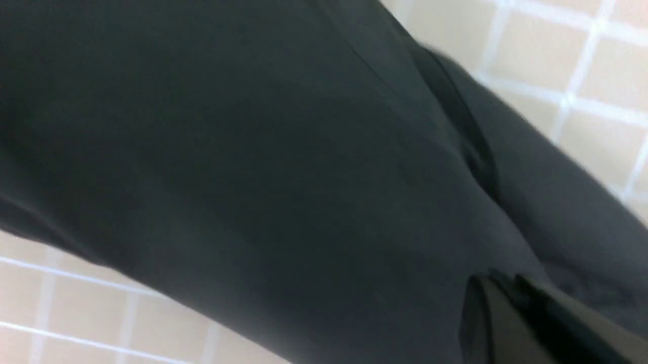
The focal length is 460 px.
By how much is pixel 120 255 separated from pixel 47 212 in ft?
0.130

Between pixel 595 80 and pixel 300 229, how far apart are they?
0.527ft

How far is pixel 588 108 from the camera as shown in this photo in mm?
225

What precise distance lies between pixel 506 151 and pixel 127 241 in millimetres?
194

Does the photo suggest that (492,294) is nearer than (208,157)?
Yes

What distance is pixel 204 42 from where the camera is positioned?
0.215 metres

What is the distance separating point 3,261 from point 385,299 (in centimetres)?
20.6

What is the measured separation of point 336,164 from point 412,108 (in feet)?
0.149

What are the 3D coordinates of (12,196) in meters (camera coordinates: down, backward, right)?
(0.003, -0.224, -0.156)

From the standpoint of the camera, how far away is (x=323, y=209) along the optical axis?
229mm

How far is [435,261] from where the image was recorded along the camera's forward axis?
0.767 ft

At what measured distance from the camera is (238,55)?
8.50 inches

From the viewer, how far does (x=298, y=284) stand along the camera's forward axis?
0.237m

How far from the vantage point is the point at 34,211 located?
0.227 metres

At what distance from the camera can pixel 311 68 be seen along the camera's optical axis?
0.712 feet

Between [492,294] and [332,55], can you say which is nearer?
[492,294]

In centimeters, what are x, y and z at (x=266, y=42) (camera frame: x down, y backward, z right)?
(-6.9, -21.5, -3.2)

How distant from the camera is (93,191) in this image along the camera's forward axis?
0.743ft

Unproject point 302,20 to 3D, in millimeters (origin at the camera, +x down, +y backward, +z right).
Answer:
(-78, -212, -14)

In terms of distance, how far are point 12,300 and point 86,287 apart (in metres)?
0.043
